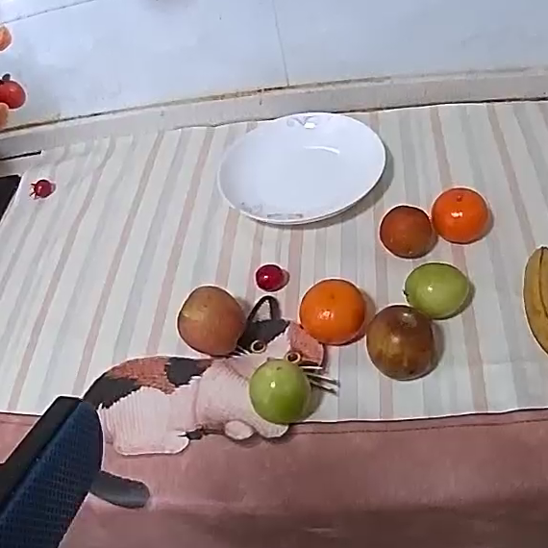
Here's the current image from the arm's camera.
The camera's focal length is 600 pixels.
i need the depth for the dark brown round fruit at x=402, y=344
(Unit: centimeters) 51.3 centimeters.
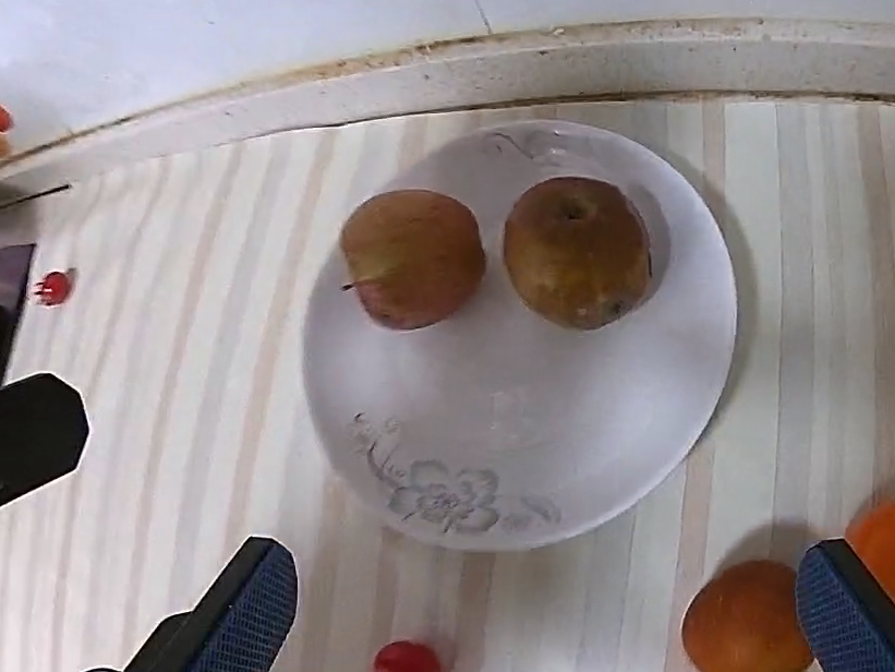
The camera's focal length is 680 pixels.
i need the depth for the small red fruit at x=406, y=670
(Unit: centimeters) 27.2 centimeters.
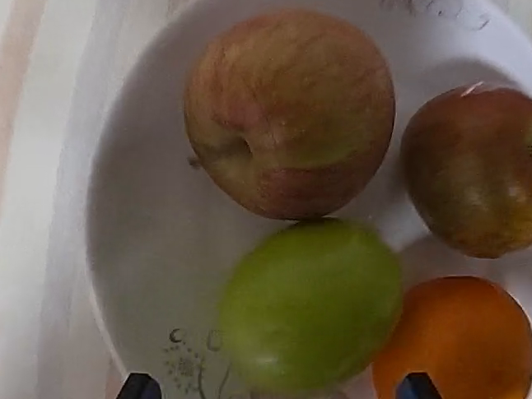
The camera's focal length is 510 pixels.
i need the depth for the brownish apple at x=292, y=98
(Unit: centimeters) 13.2 centimeters.
